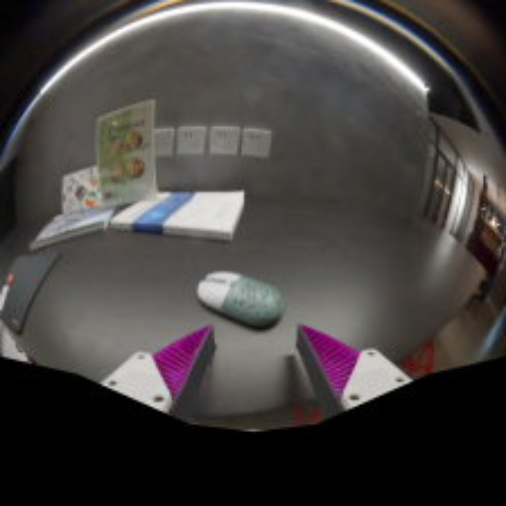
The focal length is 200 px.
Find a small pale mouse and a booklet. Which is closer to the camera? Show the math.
Small pale mouse: at (254, 303), depth: about 21.0 cm
Booklet: at (204, 215), depth: about 41.6 cm
Compare the depths: 21.0 < 41.6
Closer to the camera: small pale mouse
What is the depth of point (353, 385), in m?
0.07
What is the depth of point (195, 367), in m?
0.10
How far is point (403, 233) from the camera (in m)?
0.58
